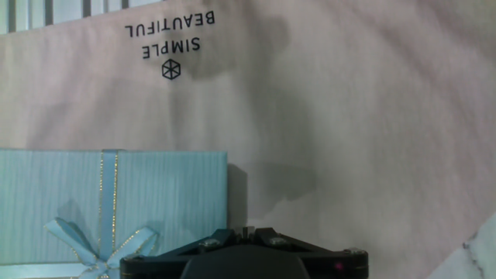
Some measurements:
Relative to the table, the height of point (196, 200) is 56 millimetres.
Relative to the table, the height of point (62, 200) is 75 millimetres.
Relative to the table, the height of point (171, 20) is 0 millimetres.
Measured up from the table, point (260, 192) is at 0 millimetres.
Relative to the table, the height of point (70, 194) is 74 millimetres.
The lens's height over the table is 291 millimetres.
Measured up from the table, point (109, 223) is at 70 millimetres.
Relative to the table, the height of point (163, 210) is 62 millimetres.
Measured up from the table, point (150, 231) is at 65 millimetres.
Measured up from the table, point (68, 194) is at 74 millimetres.
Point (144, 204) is 65 millimetres above the table.
